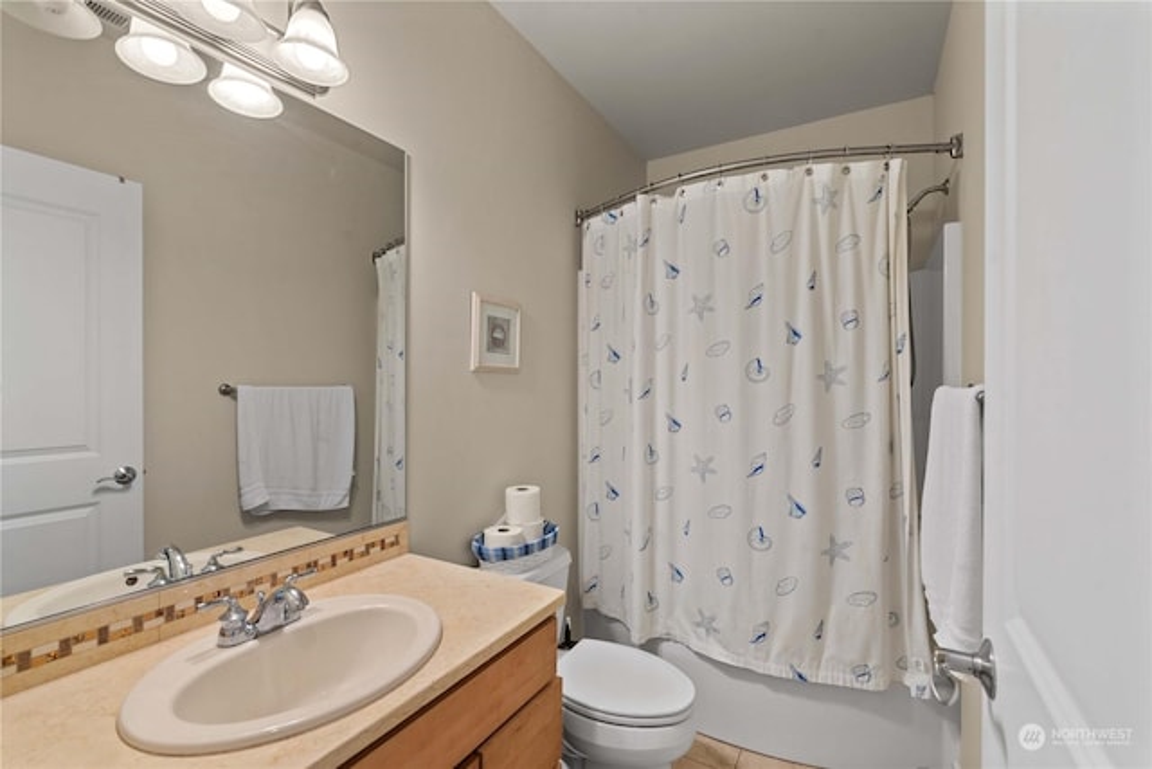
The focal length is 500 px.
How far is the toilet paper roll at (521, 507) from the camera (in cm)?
172.7
